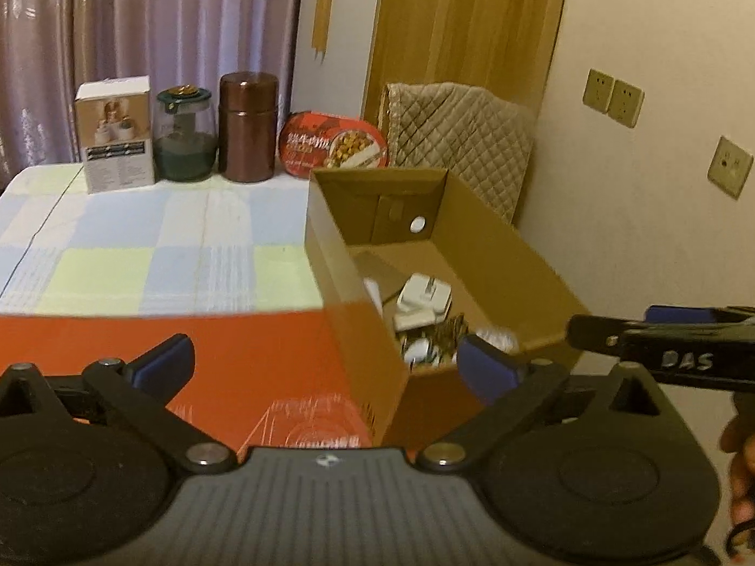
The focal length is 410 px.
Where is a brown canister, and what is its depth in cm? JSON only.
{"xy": [248, 94], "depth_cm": 65.7}
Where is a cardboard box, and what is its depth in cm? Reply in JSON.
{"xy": [113, 109], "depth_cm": 58.5}
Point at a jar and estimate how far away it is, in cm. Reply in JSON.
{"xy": [185, 126], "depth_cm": 66.4}
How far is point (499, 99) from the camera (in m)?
0.85
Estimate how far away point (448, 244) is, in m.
0.59
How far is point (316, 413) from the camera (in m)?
0.37
